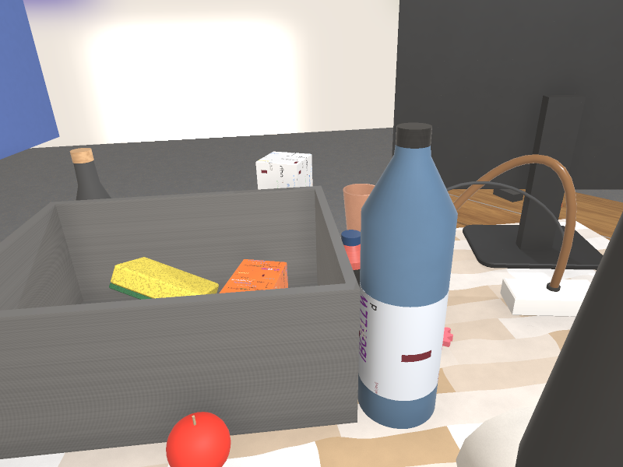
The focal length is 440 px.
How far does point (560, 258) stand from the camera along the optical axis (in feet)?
2.04

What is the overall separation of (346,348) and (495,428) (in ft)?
0.54

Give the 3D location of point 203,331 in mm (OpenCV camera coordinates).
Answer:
(-100, 92, 411)

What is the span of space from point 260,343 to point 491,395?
282 mm

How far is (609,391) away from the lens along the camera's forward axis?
0.695 ft

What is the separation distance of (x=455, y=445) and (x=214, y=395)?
0.821 feet

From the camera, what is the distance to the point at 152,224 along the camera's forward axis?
2.186ft

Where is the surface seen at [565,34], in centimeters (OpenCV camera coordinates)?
(39.2, -30.7, 68.2)

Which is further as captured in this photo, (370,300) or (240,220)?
(240,220)

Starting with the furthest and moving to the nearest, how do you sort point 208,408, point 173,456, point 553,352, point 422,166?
point 553,352 → point 208,408 → point 173,456 → point 422,166

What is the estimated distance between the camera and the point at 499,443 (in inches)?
11.47

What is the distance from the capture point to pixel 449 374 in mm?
541

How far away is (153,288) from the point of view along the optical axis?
1.675ft

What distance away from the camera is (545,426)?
248 millimetres

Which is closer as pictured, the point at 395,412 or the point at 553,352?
the point at 395,412

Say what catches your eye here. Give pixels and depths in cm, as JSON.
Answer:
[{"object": "bottle", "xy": [404, 283], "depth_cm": 39.5}, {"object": "sponge", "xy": [157, 280], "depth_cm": 51.0}, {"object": "monitor", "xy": [517, 107], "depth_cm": 73.2}]

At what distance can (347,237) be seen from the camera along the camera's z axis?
0.64 m

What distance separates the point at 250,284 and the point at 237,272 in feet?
0.14
